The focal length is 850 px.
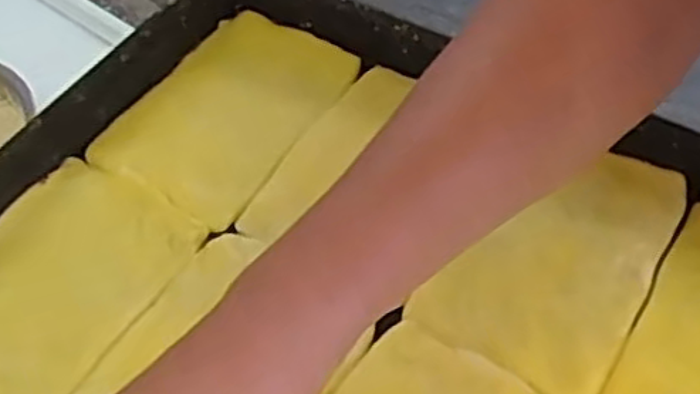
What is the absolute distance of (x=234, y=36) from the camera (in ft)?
1.729

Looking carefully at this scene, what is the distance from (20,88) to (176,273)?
0.564ft

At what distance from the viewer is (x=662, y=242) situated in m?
0.407

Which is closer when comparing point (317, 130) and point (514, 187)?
point (514, 187)

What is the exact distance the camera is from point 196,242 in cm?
42.8

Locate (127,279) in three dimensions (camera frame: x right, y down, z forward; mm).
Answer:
(-105, 39, 421)

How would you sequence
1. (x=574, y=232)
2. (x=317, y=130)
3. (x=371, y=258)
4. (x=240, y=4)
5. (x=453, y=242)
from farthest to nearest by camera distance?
(x=240, y=4)
(x=317, y=130)
(x=574, y=232)
(x=453, y=242)
(x=371, y=258)

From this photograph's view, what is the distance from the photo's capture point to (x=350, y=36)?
0.501 meters

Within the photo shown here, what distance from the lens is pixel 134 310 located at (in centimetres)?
41.2

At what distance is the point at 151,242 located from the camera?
429 millimetres

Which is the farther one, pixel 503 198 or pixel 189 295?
pixel 189 295

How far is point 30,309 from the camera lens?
1.352 feet

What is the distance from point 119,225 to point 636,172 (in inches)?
10.38

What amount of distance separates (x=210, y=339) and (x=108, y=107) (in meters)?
0.229

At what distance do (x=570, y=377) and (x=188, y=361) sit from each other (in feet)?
0.567

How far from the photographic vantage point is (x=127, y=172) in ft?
1.475

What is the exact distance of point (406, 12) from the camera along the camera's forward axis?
6.070 ft

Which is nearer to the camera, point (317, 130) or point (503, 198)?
point (503, 198)

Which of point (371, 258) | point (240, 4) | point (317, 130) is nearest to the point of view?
point (371, 258)

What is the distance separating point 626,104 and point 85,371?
0.263 meters

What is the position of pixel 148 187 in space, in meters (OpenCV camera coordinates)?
(-0.101, -0.005, 0.443)

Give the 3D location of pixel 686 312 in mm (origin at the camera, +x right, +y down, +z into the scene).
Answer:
(154, 53, 382)

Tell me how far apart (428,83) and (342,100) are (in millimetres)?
146
